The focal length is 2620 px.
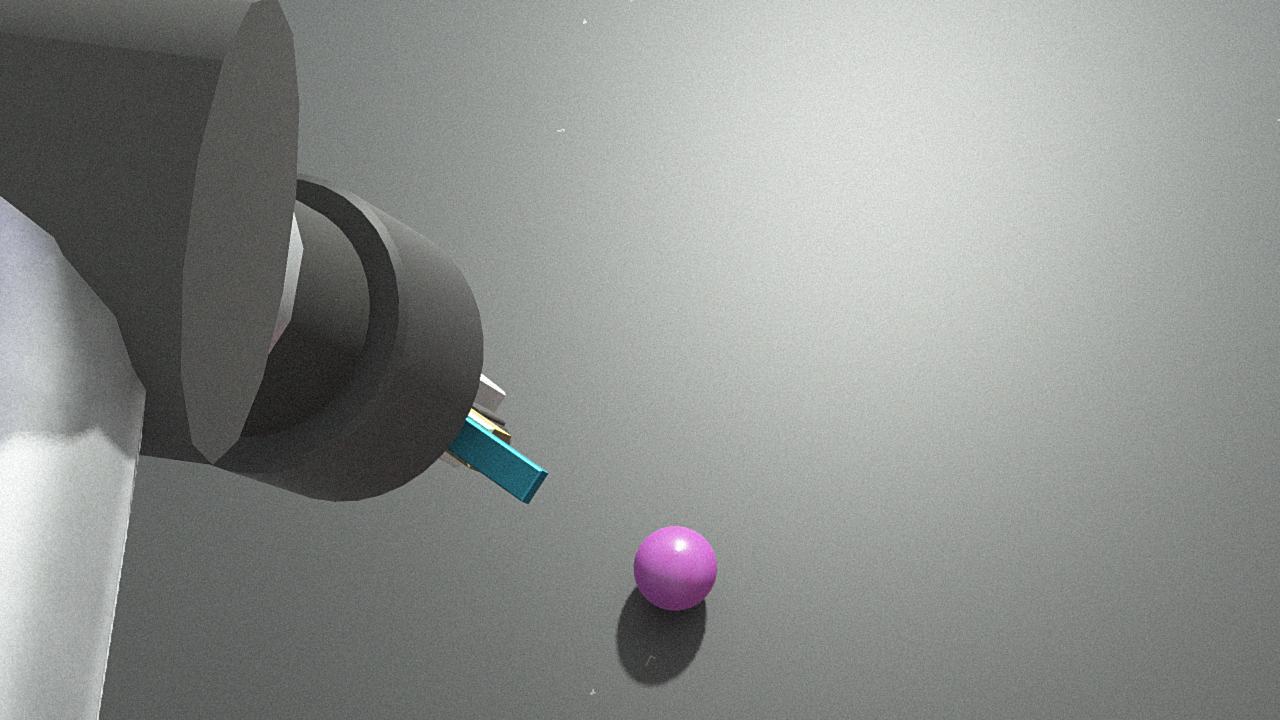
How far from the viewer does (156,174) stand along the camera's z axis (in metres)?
0.504

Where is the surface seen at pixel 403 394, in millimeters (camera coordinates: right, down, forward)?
(-61, 9, 670)

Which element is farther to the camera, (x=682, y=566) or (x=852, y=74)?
(x=852, y=74)

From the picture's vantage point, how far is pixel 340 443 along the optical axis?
0.662 meters

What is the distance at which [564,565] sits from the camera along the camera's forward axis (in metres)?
0.902

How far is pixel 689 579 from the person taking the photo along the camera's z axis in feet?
2.866

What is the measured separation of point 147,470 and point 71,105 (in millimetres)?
423

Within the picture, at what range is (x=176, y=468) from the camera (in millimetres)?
918

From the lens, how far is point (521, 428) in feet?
3.038

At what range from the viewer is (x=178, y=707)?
2.883ft

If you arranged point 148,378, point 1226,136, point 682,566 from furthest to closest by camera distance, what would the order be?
1. point 1226,136
2. point 682,566
3. point 148,378

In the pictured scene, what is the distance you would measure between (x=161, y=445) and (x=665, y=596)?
1.181 ft

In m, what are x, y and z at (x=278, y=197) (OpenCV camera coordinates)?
(-0.080, -0.036, 0.582)

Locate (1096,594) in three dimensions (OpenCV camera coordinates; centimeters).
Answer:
(15.7, 8.1, 89.8)

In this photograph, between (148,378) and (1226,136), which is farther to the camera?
(1226,136)

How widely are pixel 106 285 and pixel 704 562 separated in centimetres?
39.9

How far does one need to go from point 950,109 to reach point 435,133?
194mm

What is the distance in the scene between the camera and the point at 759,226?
37.93 inches

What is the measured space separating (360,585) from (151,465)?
0.088 metres

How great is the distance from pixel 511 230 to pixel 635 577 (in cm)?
15.2

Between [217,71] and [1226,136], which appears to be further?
[1226,136]

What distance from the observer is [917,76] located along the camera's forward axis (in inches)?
39.11

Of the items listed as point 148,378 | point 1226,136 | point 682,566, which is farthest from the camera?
point 1226,136
